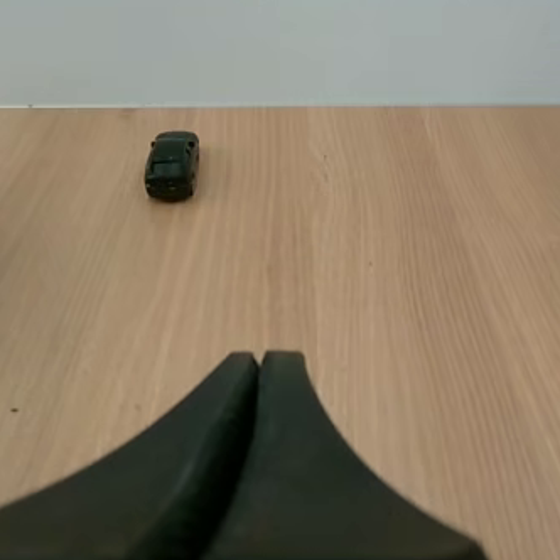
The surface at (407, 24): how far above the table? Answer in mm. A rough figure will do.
63 millimetres.
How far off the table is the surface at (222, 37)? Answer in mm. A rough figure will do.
54 millimetres.
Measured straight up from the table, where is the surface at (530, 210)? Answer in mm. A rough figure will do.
0 millimetres.
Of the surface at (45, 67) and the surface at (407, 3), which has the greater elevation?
The surface at (407, 3).
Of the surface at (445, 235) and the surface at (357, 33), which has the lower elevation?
The surface at (445, 235).
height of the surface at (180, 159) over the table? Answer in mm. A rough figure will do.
20 millimetres.
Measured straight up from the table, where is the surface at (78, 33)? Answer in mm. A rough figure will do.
57 millimetres.
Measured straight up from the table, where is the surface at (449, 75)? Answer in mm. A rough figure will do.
25 millimetres.
